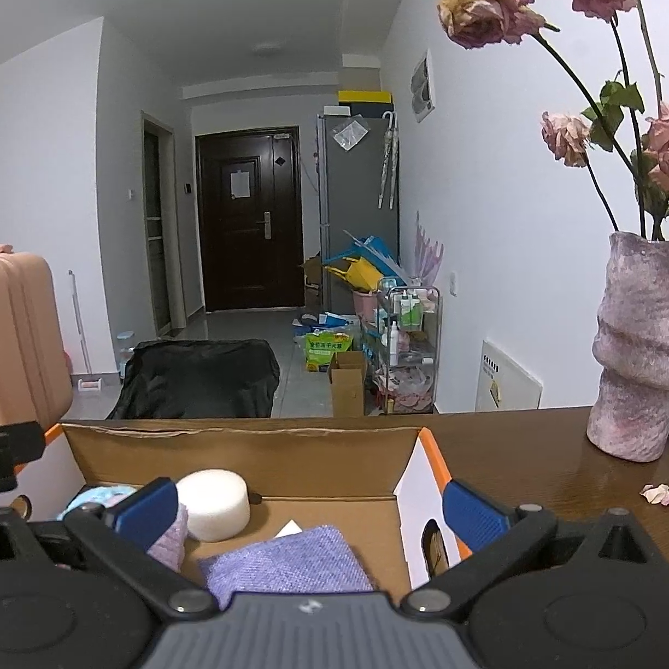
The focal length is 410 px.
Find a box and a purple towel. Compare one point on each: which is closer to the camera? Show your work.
Box: at (348, 367), depth: about 207.7 cm
Purple towel: at (315, 559), depth: about 23.1 cm
Compare the depths: 23.1 < 207.7
Closer to the camera: purple towel
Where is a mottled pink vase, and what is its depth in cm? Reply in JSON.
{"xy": [649, 338], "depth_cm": 29.2}
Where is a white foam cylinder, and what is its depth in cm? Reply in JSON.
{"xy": [215, 500], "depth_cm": 29.2}
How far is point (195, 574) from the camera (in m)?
0.258
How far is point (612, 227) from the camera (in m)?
0.597
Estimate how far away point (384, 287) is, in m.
2.117
